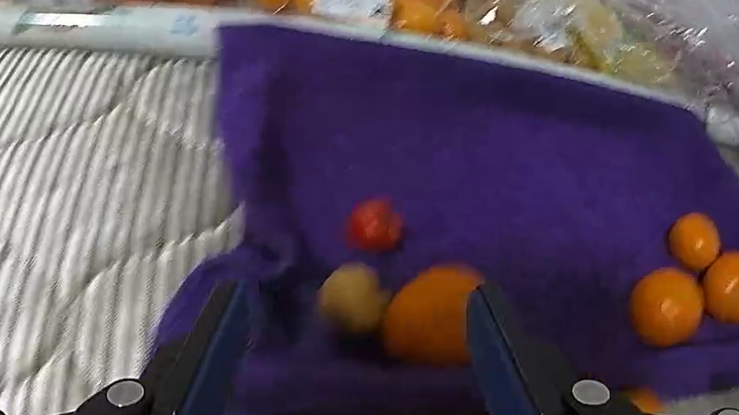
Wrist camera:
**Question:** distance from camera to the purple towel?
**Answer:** 11.5 inches.

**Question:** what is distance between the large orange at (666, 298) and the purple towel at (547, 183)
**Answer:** 4.1 inches.

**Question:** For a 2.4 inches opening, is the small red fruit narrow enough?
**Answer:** Yes.

